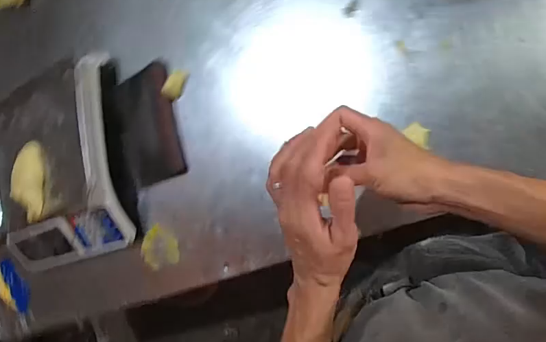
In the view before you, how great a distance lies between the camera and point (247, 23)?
2.264ft

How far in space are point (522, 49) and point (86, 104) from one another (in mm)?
709

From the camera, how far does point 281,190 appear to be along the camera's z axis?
0.396 metres

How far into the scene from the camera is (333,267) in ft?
1.239

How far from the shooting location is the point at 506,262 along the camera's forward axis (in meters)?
0.443

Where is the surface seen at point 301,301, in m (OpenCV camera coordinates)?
(0.024, 0.126, 0.401)

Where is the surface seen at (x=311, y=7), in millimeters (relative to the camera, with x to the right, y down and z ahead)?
(48, -263, 652)

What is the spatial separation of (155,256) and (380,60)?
50.1 centimetres

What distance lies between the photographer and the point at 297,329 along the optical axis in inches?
15.79

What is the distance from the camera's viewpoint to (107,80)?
0.780m

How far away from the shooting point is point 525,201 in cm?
31.9

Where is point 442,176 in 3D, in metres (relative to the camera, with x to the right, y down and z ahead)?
(0.150, 0.004, 0.353)

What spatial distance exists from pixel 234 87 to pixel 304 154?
354 mm

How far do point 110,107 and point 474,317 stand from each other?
28.60 inches

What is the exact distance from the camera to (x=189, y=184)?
718 millimetres

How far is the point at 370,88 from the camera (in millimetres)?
622
